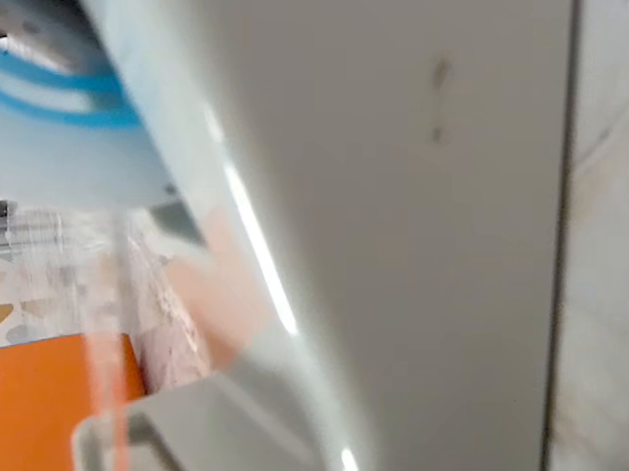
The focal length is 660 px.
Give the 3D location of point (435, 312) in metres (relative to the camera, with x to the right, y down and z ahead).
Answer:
(0.012, 0.007, 0.063)

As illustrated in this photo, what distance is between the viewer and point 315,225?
5.8 cm

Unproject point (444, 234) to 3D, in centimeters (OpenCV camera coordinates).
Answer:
(1.3, 0.0, 6.2)

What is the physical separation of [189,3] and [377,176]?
0.75 inches

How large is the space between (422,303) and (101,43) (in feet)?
0.116

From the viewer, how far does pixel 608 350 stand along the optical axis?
6.4cm

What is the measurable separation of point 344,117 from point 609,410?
40 mm

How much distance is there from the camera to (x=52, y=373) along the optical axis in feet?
0.861

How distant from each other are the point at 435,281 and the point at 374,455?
0.017 m

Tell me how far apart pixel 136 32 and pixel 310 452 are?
41 millimetres

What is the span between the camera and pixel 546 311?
68 millimetres

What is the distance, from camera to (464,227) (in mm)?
63

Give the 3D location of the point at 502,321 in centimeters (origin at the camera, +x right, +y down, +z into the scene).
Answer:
(2.0, 0.8, 6.6)

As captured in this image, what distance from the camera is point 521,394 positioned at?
2.71 inches

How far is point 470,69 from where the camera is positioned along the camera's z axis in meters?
0.060

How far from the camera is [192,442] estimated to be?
0.264 ft

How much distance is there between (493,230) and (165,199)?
3.2 centimetres

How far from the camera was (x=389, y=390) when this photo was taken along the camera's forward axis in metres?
0.063
